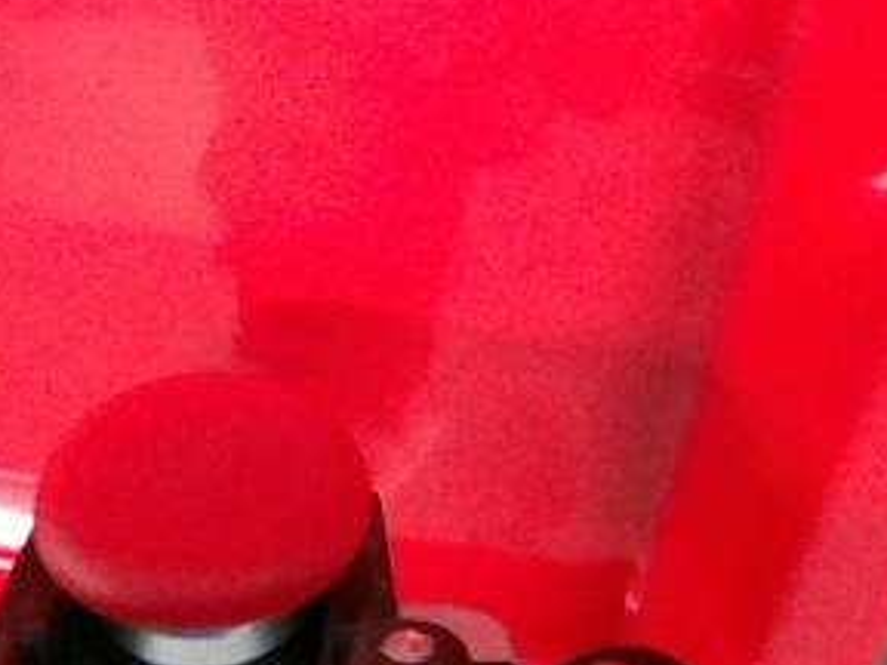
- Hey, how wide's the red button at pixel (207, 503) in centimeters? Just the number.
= 3.7
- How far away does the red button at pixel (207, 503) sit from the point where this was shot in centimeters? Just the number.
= 13.3
